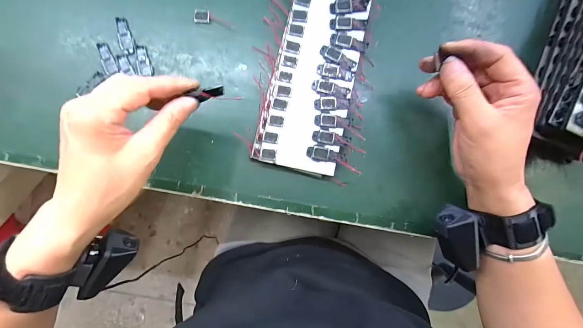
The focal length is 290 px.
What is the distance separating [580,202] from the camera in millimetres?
604

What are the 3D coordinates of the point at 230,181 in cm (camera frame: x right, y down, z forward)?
(-6.7, 1.9, 31.6)

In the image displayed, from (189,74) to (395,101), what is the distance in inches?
9.04

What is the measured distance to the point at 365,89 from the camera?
12.53 inches

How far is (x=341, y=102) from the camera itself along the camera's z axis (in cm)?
30.4

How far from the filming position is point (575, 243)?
0.64 metres

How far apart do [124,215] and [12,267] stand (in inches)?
35.43

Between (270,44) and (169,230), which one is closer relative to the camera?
(270,44)

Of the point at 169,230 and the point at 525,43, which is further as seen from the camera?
the point at 169,230

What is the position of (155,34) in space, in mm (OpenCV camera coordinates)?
(-150, -142, 315)

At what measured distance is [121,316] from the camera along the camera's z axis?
1.00 metres

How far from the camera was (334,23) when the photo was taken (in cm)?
30.2

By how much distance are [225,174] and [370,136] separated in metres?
0.17

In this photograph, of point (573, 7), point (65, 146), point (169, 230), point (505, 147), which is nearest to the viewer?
point (65, 146)

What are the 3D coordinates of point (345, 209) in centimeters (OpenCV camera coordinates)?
(5.9, 5.1, 32.0)

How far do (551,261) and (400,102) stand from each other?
0.20 metres

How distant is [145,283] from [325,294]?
91.0 centimetres

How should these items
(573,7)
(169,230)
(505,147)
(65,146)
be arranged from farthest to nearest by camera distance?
(169,230), (573,7), (505,147), (65,146)

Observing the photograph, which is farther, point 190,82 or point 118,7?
point 118,7

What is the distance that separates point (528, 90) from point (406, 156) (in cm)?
12.0

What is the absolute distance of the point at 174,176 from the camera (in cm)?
31.2

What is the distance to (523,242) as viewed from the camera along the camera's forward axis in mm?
263

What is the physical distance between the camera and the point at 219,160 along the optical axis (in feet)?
1.04
